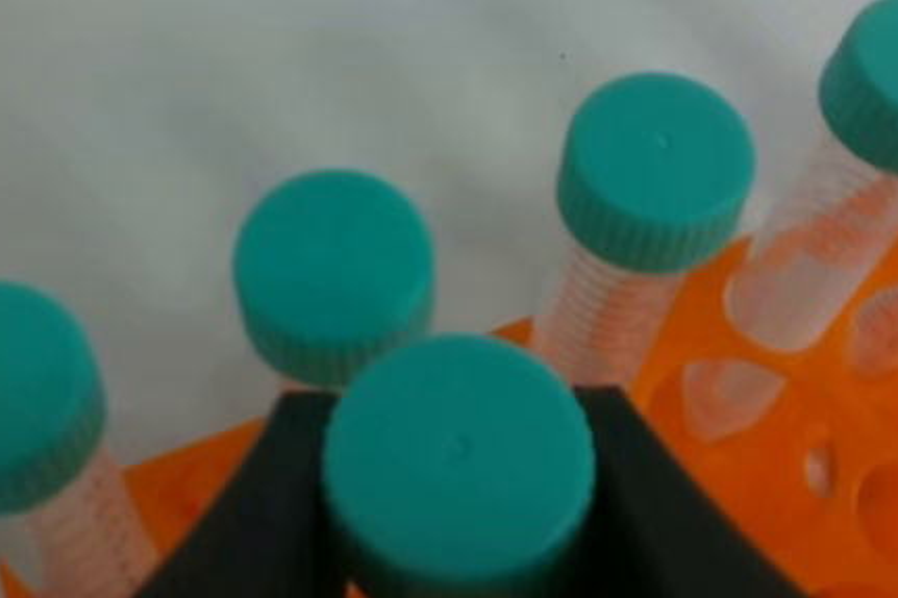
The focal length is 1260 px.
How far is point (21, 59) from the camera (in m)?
0.308
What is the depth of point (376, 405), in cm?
9.4
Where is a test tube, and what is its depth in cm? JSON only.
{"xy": [457, 480], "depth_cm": 9.0}
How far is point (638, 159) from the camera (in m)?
0.137
